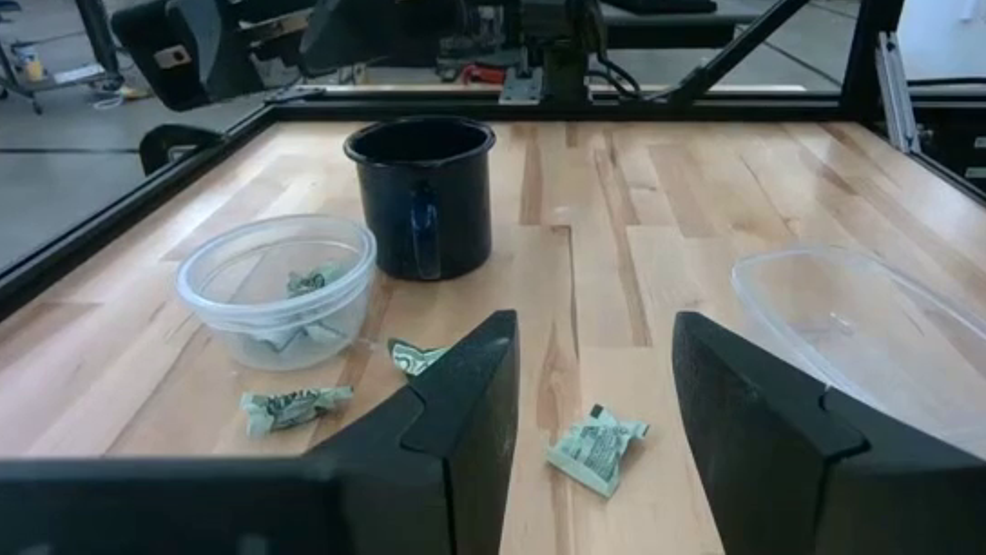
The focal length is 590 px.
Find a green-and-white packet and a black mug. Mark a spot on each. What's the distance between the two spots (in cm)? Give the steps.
Green-and-white packet: at (586, 454), depth ≈ 27.9 cm
Black mug: at (437, 236), depth ≈ 40.5 cm
Difference across the image ≈ 13.9 cm
Depth difference = 40.5 - 27.9 = 12.6 cm
Straight-line distance = √(difference across the image² + depth difference²) = √(13.9² + 12.6²) = 18.8 cm
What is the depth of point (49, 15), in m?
3.835
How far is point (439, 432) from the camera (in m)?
0.063
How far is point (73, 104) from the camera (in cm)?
315.5
